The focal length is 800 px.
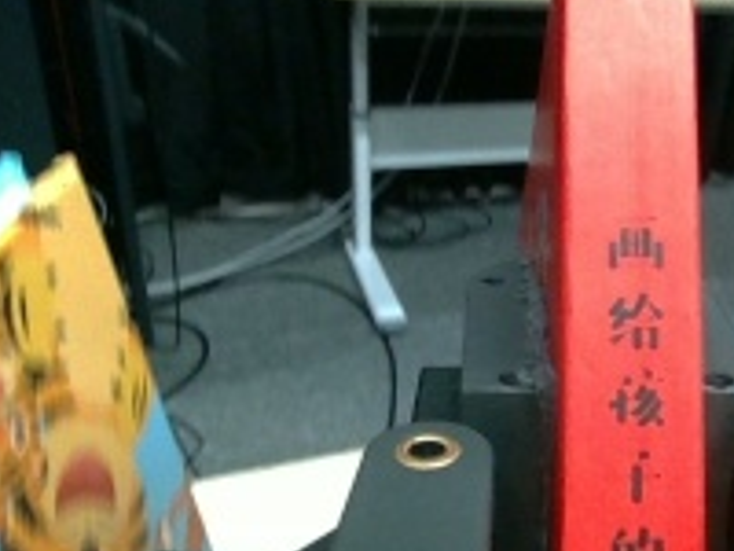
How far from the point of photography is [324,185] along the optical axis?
7.600ft

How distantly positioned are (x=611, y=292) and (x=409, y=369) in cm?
158.7

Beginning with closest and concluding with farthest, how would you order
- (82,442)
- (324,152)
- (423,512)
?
1. (423,512)
2. (82,442)
3. (324,152)

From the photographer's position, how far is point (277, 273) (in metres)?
2.016

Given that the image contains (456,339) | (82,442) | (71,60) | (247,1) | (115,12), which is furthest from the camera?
(247,1)

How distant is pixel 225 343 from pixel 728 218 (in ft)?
5.104

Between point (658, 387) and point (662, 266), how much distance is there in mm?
11

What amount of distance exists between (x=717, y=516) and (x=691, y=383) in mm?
18

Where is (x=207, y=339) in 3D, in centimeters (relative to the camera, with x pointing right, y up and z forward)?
(-32.4, -13.5, 175.6)

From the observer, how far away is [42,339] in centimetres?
11.6

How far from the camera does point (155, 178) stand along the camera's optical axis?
2178 mm

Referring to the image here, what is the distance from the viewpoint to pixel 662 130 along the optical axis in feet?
0.225

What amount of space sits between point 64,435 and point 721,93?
8.640 feet

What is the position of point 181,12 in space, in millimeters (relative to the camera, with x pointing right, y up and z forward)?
(-430, 626, 2000)

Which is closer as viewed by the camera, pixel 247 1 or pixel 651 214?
pixel 651 214

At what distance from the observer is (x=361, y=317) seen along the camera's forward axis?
5.974 ft

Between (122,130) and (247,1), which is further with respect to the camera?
(247,1)

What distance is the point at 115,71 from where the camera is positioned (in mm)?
1298

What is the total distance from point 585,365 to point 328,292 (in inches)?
73.26

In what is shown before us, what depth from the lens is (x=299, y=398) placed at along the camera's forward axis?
1.564 meters

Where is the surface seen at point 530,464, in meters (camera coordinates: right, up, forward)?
(0.017, -0.019, 0.079)

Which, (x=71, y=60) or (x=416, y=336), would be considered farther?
(x=416, y=336)

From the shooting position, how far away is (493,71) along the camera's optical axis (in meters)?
2.129
